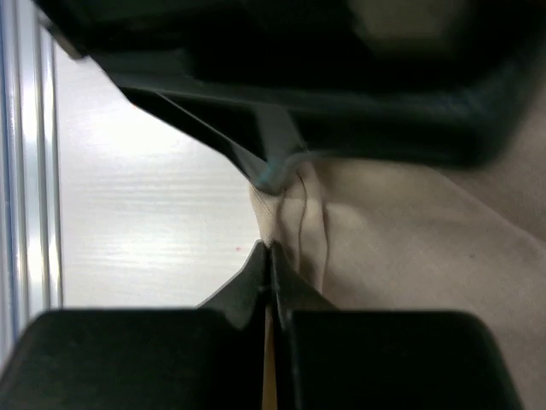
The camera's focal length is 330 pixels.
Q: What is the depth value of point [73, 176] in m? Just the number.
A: 0.239
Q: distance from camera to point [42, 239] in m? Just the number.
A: 0.258
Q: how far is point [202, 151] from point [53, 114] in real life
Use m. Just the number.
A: 0.139
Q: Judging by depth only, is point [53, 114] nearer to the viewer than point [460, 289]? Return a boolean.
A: false
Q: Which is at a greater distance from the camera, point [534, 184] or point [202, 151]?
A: point [202, 151]
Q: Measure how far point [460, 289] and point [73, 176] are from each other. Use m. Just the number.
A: 0.249
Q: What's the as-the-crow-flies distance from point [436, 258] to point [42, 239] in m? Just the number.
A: 0.275
